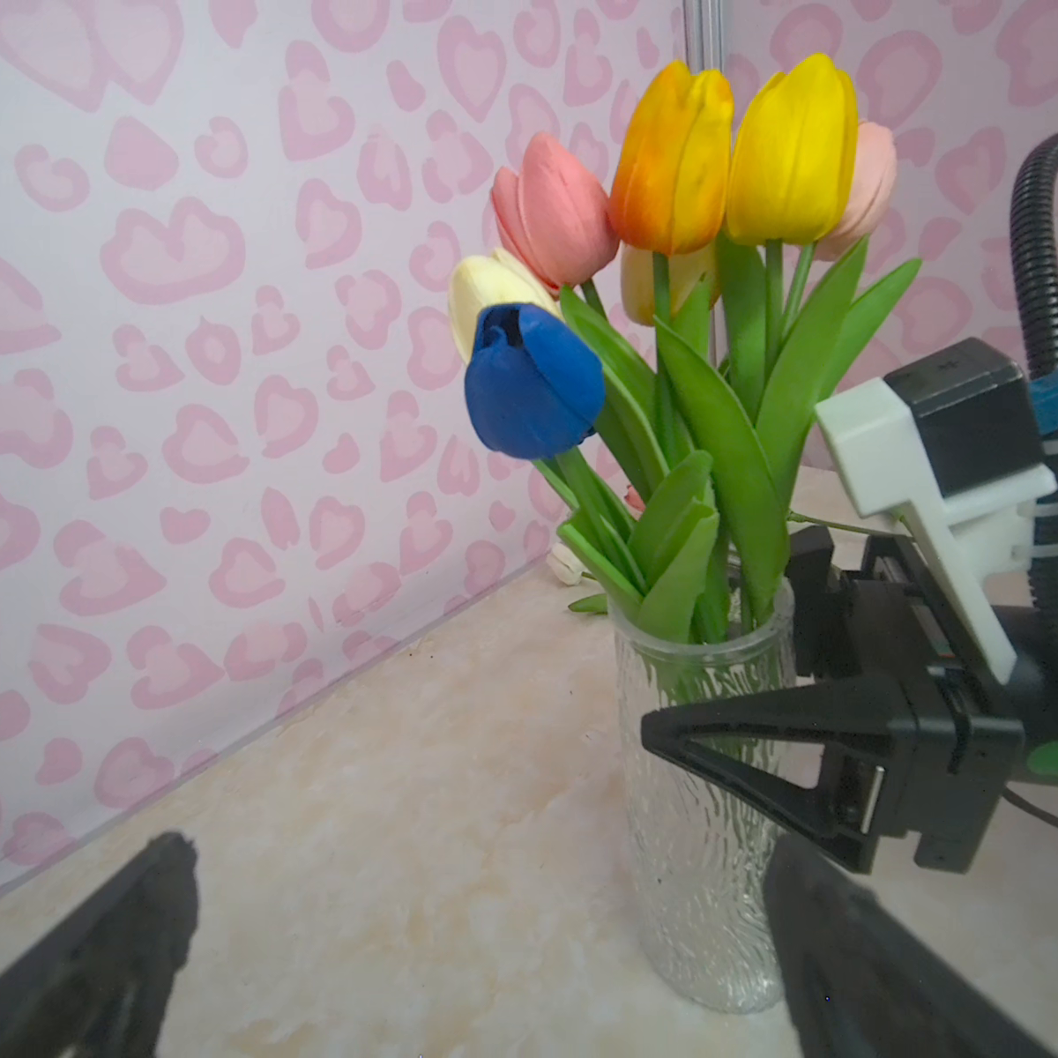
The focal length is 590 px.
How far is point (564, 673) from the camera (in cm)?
50.6
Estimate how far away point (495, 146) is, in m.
0.57
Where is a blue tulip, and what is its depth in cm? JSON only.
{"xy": [532, 372], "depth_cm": 15.2}
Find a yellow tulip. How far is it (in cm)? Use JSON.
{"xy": [674, 163], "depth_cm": 16.0}
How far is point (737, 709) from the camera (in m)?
0.19
